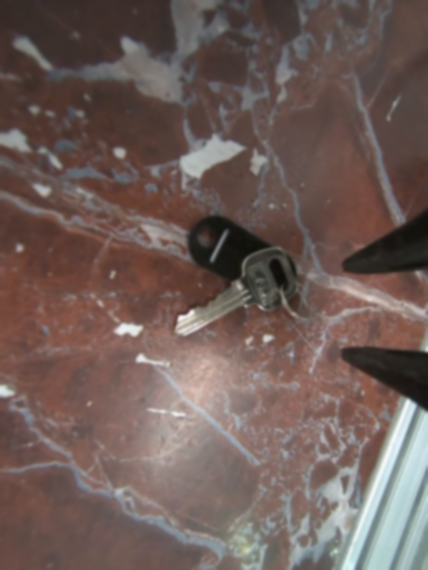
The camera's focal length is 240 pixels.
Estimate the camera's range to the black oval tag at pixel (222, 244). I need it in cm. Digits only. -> 10.0
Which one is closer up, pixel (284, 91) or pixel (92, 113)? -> pixel (92, 113)
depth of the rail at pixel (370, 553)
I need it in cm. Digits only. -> 12.1
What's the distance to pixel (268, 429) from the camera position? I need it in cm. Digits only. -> 10.4
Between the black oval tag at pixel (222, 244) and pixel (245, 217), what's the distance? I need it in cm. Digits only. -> 1.7
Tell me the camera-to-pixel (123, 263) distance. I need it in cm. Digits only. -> 8.9
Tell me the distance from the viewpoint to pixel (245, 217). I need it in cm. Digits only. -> 10.6
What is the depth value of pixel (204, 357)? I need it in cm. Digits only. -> 9.6
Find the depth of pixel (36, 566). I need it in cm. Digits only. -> 7.2
